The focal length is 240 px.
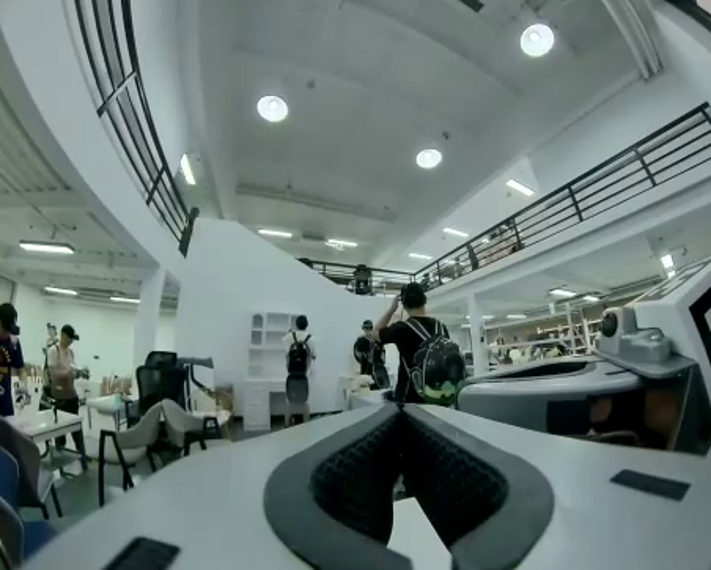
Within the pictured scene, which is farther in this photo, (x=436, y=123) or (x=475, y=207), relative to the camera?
(x=475, y=207)

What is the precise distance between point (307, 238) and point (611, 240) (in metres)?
9.490

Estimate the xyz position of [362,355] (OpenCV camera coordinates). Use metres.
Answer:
(0.117, 1.366, 4.561)

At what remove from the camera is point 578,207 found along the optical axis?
10.348ft

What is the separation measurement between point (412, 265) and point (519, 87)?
820.9 centimetres

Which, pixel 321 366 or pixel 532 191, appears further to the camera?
pixel 532 191

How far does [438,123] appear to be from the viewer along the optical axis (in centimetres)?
483.9

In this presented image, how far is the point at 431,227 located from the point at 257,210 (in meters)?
6.338

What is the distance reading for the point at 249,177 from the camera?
22.310 ft

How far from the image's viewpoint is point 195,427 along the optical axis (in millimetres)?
1723

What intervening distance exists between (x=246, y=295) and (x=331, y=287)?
1.722 meters

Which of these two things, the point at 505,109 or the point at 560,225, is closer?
the point at 560,225

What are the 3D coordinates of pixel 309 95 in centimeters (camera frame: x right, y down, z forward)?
(-113.0, -405.2, 440.9)

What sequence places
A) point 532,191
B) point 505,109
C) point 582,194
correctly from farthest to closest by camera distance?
point 532,191 → point 505,109 → point 582,194

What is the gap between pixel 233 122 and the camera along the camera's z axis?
4.873m

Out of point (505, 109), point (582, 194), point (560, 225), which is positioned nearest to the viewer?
point (582, 194)

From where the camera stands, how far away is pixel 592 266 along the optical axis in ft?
11.498

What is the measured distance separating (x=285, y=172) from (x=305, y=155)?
951 millimetres

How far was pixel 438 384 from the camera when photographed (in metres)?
1.469

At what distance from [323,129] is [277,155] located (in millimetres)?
1522

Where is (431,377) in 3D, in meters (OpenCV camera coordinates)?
(0.502, 0.629, 1.493)

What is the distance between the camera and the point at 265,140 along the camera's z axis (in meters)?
5.562

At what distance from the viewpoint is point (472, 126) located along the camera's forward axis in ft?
15.521
